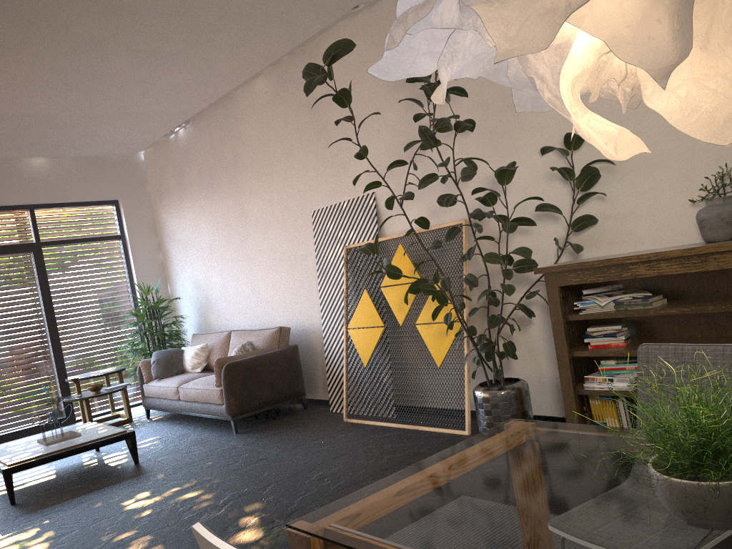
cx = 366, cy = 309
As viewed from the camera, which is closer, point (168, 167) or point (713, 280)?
point (713, 280)

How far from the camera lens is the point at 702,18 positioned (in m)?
1.02

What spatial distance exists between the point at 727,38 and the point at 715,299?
291 cm

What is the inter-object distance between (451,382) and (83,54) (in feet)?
12.9

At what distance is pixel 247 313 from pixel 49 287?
280 centimetres

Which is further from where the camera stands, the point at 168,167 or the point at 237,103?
the point at 168,167

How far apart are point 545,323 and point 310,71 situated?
2448 mm

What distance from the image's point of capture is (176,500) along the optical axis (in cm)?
434

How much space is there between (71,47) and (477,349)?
3.87 metres

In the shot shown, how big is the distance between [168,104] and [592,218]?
4.67 m

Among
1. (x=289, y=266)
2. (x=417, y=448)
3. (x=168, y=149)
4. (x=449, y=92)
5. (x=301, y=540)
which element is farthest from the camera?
(x=168, y=149)

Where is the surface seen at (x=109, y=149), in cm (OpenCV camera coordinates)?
(-329, -205, 813)

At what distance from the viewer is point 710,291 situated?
3.65 m

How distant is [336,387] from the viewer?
6261 millimetres

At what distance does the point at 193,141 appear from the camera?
7953mm

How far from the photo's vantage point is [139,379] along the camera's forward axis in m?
7.70

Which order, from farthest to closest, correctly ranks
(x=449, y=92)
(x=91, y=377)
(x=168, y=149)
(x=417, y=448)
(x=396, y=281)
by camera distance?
(x=168, y=149) > (x=91, y=377) > (x=396, y=281) > (x=417, y=448) > (x=449, y=92)

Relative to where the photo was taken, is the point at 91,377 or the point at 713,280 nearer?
the point at 713,280

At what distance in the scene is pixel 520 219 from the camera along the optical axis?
13.6ft

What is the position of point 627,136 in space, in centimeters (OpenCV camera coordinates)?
(52, -34, 126)

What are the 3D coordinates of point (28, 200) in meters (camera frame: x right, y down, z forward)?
(-4.32, -1.39, 8.09)

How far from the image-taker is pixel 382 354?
5710 millimetres

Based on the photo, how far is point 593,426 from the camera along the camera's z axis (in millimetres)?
2042
